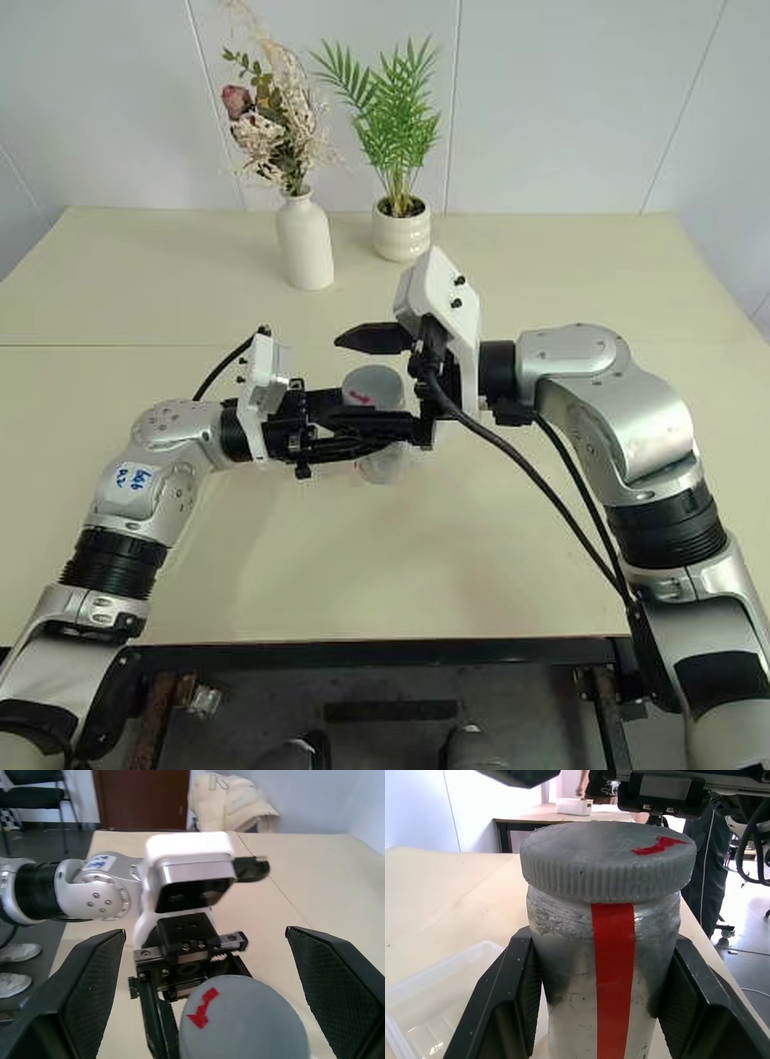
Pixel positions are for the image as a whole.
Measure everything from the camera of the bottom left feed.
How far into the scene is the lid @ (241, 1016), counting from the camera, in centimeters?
Around 7.8 centimeters
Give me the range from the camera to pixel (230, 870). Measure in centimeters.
Around 11.9 centimeters
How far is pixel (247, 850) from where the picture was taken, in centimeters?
Around 58.3 centimeters
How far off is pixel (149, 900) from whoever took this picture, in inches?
Around 5.9 inches
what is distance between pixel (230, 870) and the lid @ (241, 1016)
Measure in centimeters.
Around 6.9 centimeters
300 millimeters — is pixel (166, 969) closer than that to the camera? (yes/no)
Yes
